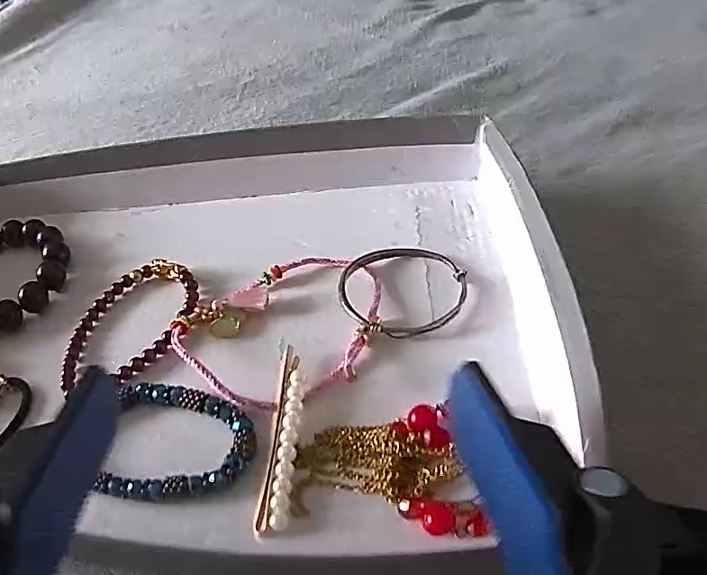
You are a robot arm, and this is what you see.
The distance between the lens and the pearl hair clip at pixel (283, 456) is 6.6 in.
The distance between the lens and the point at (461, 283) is 8.6 in.
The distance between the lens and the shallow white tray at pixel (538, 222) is 7.6 in.
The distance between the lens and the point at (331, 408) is 7.3 in.
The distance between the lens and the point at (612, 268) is 8.8 in.
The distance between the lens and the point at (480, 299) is 8.4 in.
